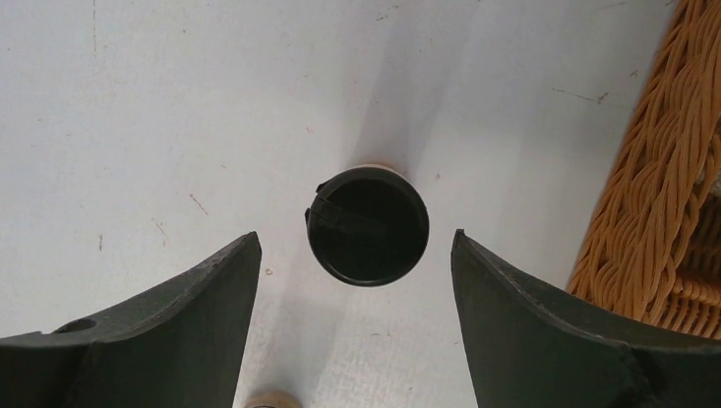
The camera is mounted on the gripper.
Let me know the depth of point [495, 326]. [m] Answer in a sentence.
The range from the camera to point [495, 326] is 0.10 m.
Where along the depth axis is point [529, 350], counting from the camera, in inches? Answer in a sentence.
The range from the camera to point [529, 350] is 3 in.
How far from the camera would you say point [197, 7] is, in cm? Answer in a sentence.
Point [197, 7] lies at roughly 23 cm from the camera.
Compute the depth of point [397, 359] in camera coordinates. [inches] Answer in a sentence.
Looking through the camera, point [397, 359] is about 10 in away.
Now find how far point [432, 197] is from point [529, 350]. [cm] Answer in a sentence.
A string stretched from point [529, 350] to point [432, 197] would measure 16 cm.
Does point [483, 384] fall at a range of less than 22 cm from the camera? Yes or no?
yes
